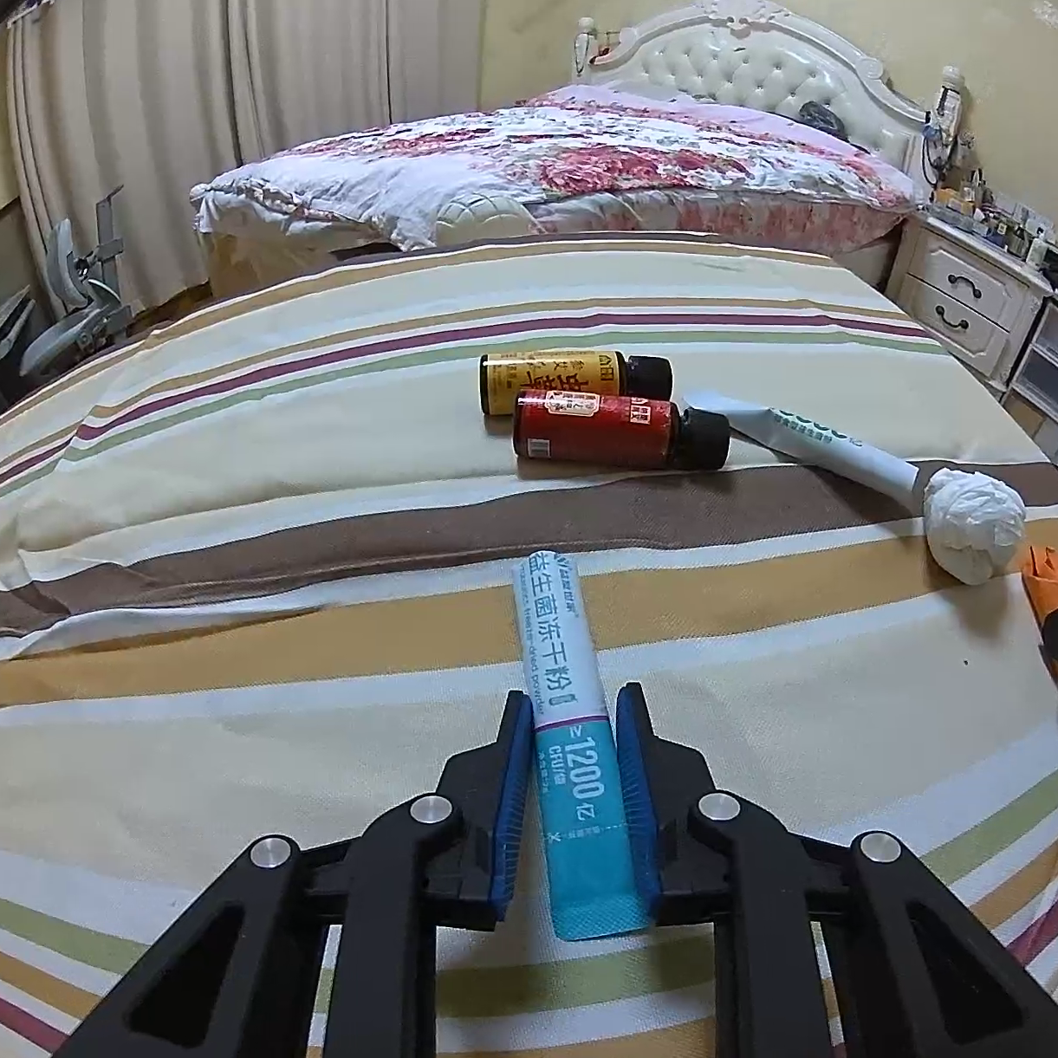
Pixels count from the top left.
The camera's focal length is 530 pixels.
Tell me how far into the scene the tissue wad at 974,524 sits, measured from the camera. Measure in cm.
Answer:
13.3
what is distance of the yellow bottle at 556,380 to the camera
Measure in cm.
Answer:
18.2
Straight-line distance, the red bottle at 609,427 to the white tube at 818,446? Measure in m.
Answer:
0.077
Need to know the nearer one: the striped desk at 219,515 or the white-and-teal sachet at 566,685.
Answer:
white-and-teal sachet
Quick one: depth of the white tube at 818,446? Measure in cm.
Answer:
17.3
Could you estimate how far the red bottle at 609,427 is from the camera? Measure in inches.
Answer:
6.5
